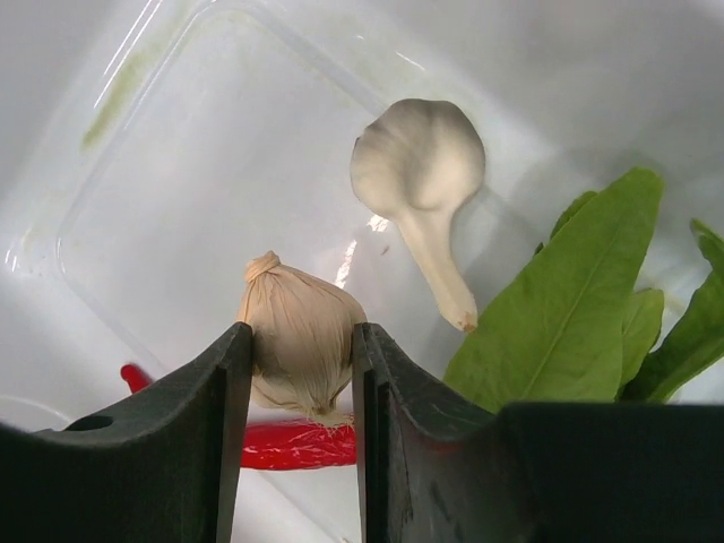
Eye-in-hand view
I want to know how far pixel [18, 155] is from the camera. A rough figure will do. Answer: ~10 inches.
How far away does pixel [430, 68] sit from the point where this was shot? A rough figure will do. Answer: ~9 inches.
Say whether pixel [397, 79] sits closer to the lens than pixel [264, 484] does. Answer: Yes.
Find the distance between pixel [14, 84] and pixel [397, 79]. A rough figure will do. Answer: ~8 inches.
